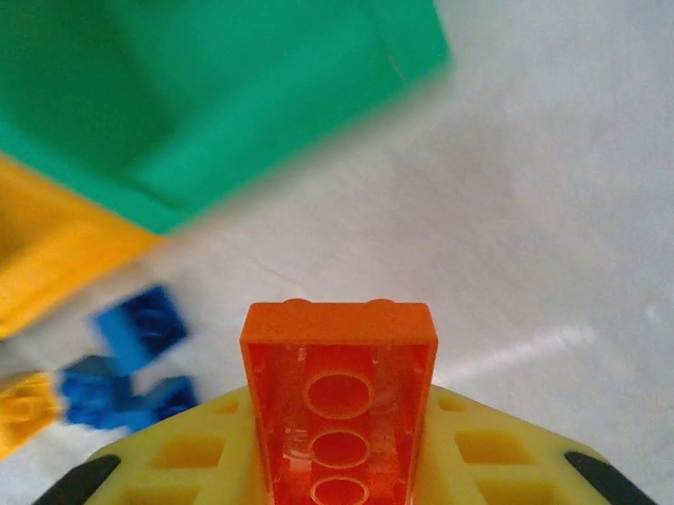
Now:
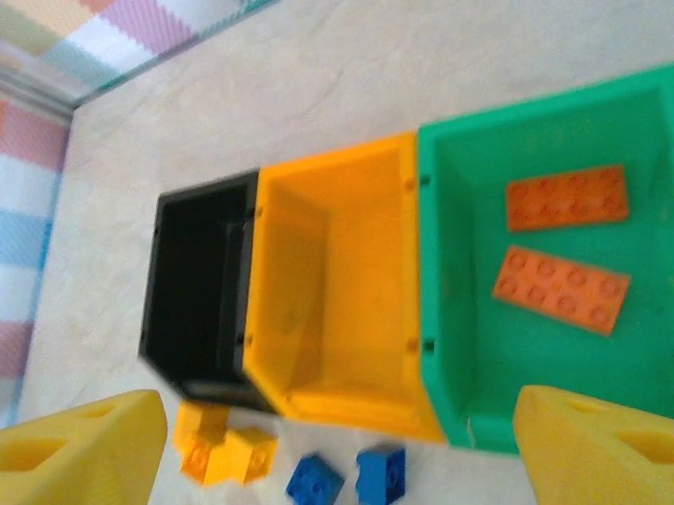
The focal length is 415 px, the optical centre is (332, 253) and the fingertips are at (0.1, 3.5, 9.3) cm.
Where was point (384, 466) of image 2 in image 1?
[121, 316]
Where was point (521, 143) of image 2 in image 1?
out of view
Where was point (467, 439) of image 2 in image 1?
[160, 209]
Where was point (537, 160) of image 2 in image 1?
out of view
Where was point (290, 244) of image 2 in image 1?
out of view
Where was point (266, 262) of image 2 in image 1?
out of view
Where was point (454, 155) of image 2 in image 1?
out of view
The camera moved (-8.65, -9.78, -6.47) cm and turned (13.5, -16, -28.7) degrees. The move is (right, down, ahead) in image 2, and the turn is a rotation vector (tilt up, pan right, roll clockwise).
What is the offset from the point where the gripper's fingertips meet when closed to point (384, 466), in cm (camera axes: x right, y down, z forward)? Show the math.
In image 1: (121, 316)
Lens distortion: small
Corrected for the turn = (121, 316) rotated by (-13.5, 16, 28.7) degrees = (216, 328)
Parallax in x = 216 - 384 = -168 px
Pixels from centre = 216 - 332 = -116 px
Depth = (focal length * move right - pixels from centre * move ahead) / parallax = (415 * (-8.65) - (-116) * (-6.47)) / (-168) = (-3589.75 - 750.52) / (-168) = -4340.27 / (-168) = 25.8 cm
Right of the camera ~ 3.3 cm
Down from the camera ~ 13.4 cm
From the fingertips = (right, down, depth) - fingertips = (3.3, 13.4, 25.8) - (0.1, 3.5, 9.3) = (3.2, 9.9, 16.5) cm
Would closing now pinch that exact spot? no
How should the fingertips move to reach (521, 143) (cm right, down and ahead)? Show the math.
In image 1: out of view, so can't triangulate
Estimated depth ~ 22.7 cm
Right of the camera ~ 10.5 cm
Down from the camera ~ -6.1 cm
From the fingertips = (right, down, depth) - fingertips = (10.5, -6.1, 22.7) - (0.1, 3.5, 9.3) = (10.4, -9.6, 13.4) cm
Would closing now pinch that exact spot? no
